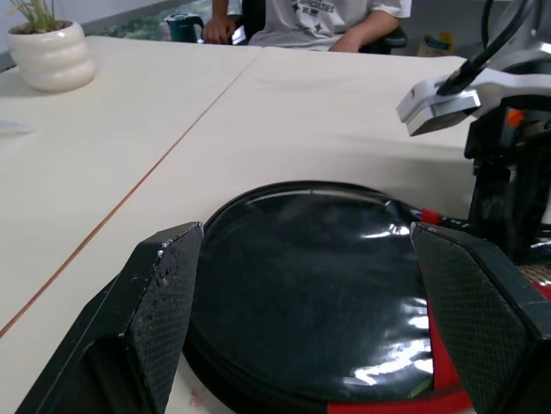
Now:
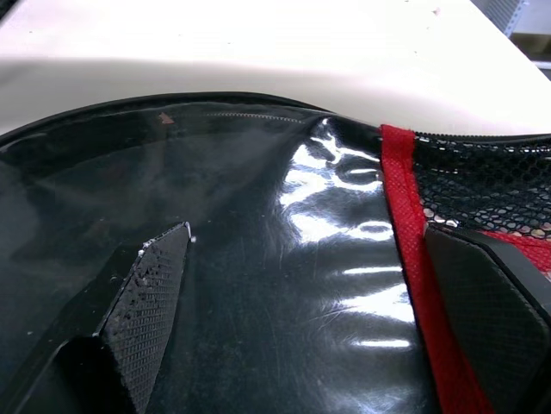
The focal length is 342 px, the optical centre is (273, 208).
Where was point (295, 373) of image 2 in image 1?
[373, 325]
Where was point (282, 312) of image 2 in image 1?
[370, 300]
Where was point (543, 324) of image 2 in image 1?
on the gripper
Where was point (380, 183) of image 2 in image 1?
hidden
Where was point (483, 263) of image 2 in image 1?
on the gripper
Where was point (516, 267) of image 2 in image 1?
on the gripper
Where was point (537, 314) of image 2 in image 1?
on the gripper
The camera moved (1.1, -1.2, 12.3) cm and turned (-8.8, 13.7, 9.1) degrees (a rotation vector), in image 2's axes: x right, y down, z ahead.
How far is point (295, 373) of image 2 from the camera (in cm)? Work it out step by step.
In image 1: (373, 325)
Lens distortion: small
Without the rotation = (373, 325) rotated by (8.8, -13.7, -9.1) degrees = (298, 256)
Parallax in y = 256 - 373 = -117 px
Pixels from centre = 256 - 208 = 48 px
Depth = (focal length * move down - pixels from centre * move ahead) / parallax = (342 * (-1.2) - 48 * 12.3) / (-117) = (-410.4 - 590.4) / (-117) = -1000.8 / (-117) = 8.6 cm
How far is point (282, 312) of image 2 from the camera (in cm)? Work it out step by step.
In image 1: (370, 300)
Lens distortion: small
Without the rotation = (370, 300) rotated by (8.8, -13.7, -9.1) degrees = (293, 234)
Parallax in y = 234 - 312 = -78 px
Pixels from centre = 234 - 208 = 26 px
Depth = (focal length * move down - pixels from centre * move ahead) / parallax = (342 * (-1.2) - 26 * 12.3) / (-78) = (-410.4 - 319.8) / (-78) = -730.2 / (-78) = 9.4 cm
